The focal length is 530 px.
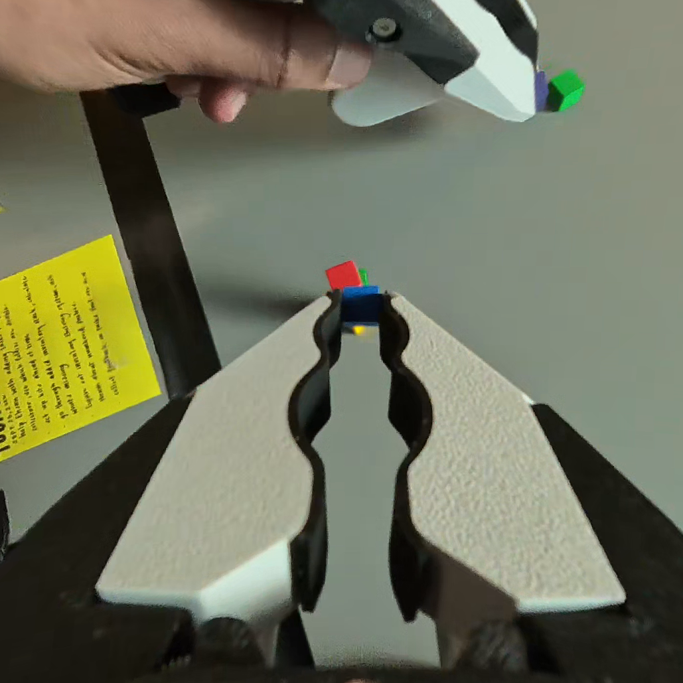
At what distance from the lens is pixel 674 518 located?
185mm

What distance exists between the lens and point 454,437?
86 millimetres

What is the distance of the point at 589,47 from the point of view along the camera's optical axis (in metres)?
0.229

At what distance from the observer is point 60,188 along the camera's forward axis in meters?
0.250

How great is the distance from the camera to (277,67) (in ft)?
0.487

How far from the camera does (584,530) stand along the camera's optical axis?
0.230ft

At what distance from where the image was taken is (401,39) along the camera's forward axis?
134 millimetres

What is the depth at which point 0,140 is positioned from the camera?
0.260 meters

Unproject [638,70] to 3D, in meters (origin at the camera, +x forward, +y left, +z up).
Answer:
(0.223, -0.128, 0.116)

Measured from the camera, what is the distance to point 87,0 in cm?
13.1
